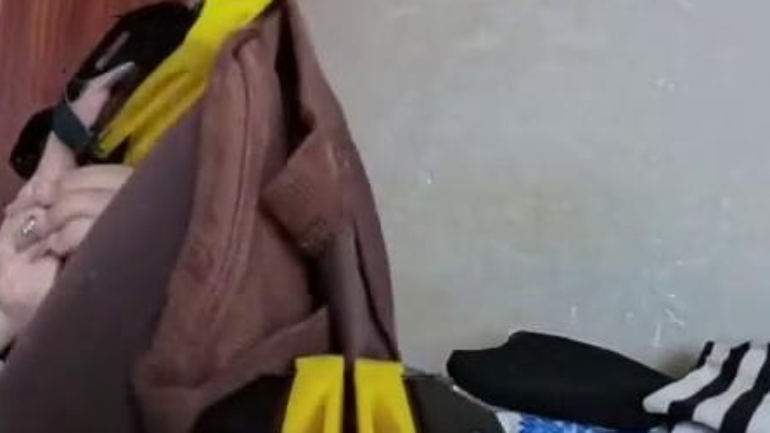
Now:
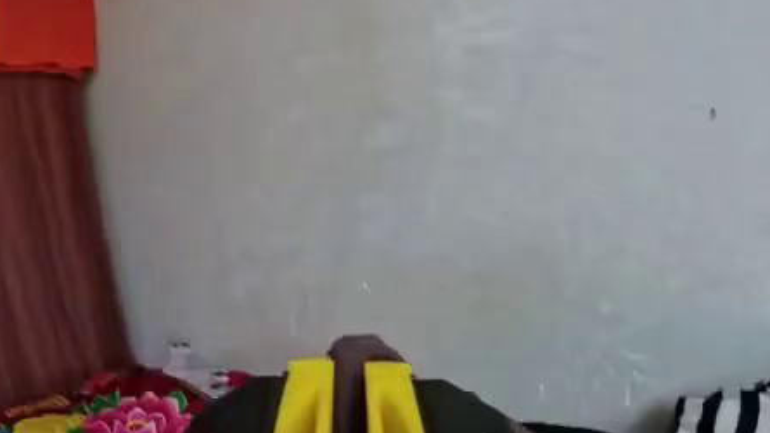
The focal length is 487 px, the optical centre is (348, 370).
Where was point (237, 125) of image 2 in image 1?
[339, 13]
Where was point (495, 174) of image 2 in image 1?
[577, 98]
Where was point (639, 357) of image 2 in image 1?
[676, 298]
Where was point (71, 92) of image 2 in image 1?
out of view
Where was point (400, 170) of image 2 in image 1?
[488, 78]
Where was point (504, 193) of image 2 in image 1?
[581, 116]
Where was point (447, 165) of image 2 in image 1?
[533, 81]
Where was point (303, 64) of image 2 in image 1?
out of view
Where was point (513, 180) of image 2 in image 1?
[592, 107]
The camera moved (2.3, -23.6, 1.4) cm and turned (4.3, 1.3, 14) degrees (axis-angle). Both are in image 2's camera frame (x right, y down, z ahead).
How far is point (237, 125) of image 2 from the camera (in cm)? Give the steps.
In image 1: (339, 13)
Lens distortion: too large to triangulate
Estimated depth ≈ 141.0 cm
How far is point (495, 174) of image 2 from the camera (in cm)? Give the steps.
In image 1: (577, 98)
Lens distortion: too large to triangulate
Estimated depth ≈ 104.1 cm
